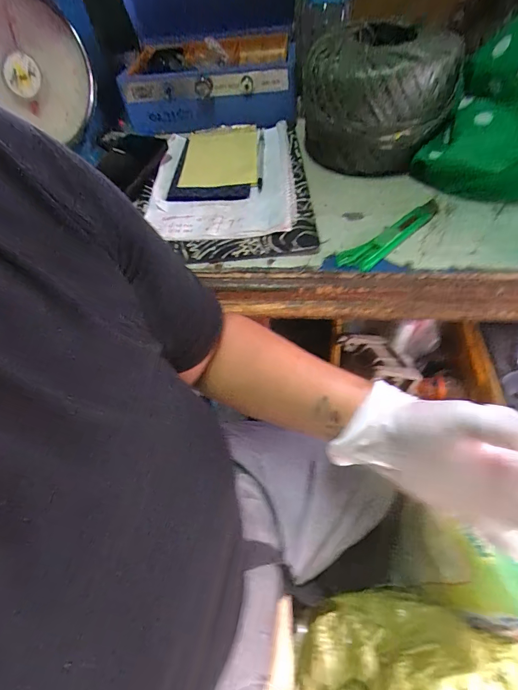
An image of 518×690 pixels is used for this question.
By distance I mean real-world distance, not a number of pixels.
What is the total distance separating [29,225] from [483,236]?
42.4cm

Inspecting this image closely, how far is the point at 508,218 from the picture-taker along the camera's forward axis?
41.0cm

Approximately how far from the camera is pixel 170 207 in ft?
1.49

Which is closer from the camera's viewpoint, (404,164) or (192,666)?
(192,666)

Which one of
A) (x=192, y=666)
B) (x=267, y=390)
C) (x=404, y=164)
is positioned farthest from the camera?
(x=404, y=164)

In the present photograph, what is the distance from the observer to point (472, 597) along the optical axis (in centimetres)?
54.4

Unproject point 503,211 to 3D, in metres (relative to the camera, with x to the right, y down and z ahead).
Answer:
(0.280, -0.153, 0.418)

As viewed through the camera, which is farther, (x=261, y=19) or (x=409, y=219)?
(x=261, y=19)

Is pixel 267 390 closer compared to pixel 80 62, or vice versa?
pixel 267 390

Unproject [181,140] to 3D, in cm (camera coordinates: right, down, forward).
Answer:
(-11.7, -30.9, 55.2)

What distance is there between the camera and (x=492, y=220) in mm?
414

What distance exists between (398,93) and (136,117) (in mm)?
403

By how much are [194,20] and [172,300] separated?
1.926ft

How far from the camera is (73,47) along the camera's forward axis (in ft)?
1.65

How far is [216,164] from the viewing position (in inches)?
20.37

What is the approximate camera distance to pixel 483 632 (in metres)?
0.57

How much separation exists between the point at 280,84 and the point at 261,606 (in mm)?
642

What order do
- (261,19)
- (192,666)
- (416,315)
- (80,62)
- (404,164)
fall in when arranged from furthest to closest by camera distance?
(261,19), (80,62), (404,164), (416,315), (192,666)

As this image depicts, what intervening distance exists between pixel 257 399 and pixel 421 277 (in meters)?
0.22

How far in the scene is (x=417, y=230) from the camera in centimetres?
41.0

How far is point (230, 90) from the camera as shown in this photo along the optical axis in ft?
1.78

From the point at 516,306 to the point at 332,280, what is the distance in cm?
19.2

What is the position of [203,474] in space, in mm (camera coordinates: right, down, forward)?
(-37, 87, 243)
